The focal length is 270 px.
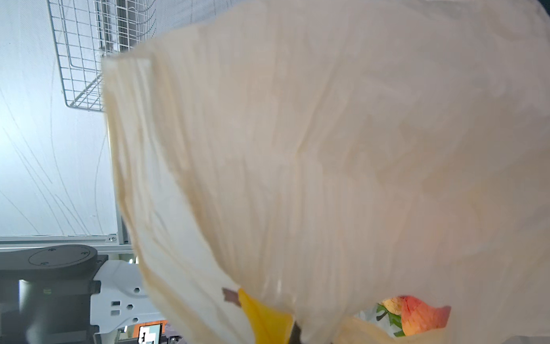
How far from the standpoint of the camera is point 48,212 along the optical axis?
0.70 meters

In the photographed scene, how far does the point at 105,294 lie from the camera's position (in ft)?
0.93

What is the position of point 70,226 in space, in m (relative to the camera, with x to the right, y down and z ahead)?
(-0.527, 0.134, 0.738)

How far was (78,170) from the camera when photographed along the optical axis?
2.142 feet

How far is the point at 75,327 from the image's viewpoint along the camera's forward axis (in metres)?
0.26

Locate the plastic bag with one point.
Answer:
[369, 135]

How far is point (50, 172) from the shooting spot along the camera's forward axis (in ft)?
2.12

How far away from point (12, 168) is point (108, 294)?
52.4 cm

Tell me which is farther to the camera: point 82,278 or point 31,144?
point 31,144

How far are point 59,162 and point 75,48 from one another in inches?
10.13

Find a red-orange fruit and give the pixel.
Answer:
(420,315)

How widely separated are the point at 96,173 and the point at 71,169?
0.05 meters

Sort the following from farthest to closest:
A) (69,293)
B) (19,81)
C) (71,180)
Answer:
1. (71,180)
2. (19,81)
3. (69,293)

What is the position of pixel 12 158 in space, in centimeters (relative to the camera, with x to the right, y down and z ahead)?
(-54.6, -2.4, 61.4)

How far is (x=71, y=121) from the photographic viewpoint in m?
0.59

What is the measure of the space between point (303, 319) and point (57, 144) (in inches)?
27.92

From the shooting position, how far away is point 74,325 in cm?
26.2

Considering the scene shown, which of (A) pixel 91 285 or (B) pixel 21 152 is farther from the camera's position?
(B) pixel 21 152

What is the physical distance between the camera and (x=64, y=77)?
537 millimetres
